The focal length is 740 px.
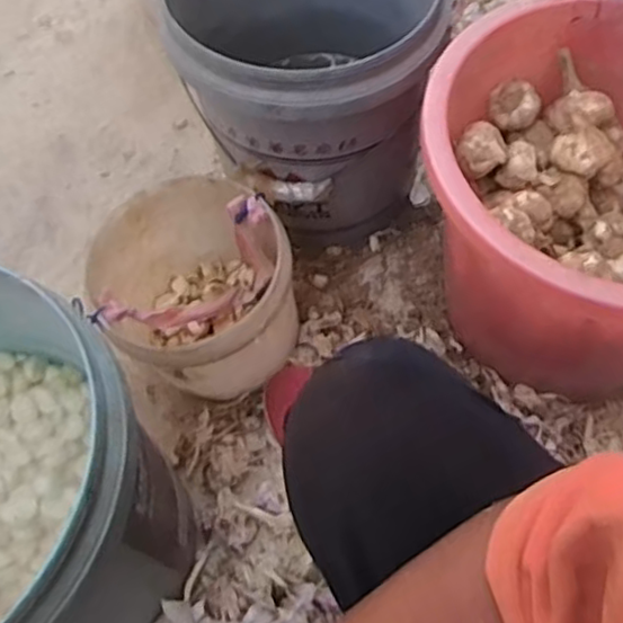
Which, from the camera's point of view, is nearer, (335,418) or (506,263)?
(335,418)

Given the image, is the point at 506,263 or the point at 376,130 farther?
the point at 376,130

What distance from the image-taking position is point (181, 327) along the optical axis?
88.8 centimetres

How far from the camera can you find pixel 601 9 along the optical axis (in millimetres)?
700

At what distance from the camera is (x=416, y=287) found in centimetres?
93.5

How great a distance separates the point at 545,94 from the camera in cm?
76.7

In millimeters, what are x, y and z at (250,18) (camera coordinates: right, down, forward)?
(-72, -349, 869)

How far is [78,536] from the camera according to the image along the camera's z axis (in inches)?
18.73

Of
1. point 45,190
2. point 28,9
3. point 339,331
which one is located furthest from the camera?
point 28,9

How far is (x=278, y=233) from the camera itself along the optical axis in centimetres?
76.4

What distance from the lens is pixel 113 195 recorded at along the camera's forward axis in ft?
3.398

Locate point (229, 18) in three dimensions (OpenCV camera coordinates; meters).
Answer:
(-0.095, -0.343, 0.856)

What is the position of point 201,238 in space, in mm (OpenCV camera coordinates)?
(-128, -88, 886)

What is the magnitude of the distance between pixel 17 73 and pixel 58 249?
0.334m

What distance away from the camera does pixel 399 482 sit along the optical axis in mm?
385

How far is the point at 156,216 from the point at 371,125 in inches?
10.39

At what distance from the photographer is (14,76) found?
1151 mm

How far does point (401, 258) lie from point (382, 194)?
0.298ft

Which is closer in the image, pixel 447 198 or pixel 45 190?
pixel 447 198

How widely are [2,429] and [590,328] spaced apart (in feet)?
1.667

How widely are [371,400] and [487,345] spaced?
1.442 ft

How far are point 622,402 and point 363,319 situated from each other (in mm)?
322

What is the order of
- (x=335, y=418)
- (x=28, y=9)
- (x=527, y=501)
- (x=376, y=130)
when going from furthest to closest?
(x=28, y=9), (x=376, y=130), (x=335, y=418), (x=527, y=501)
